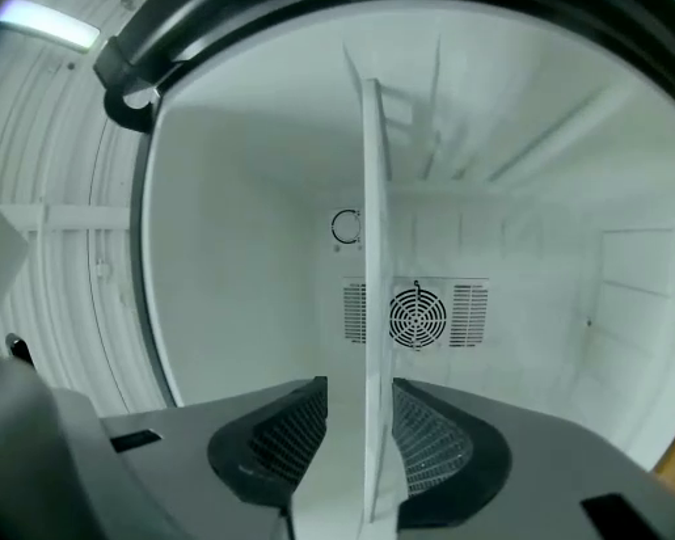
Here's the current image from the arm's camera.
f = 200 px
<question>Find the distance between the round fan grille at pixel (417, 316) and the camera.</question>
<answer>The round fan grille at pixel (417, 316) sits about 23.8 centimeters away.</answer>
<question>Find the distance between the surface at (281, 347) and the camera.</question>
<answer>The surface at (281, 347) sits about 21.2 centimeters away.</answer>
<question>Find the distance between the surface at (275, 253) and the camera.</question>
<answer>The surface at (275, 253) sits about 21.3 centimeters away.</answer>
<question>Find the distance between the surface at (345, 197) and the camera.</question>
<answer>The surface at (345, 197) sits about 24.9 centimeters away.</answer>
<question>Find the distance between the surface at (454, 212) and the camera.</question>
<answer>The surface at (454, 212) sits about 21.8 centimeters away.</answer>
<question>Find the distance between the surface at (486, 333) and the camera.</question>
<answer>The surface at (486, 333) sits about 21.7 centimeters away.</answer>
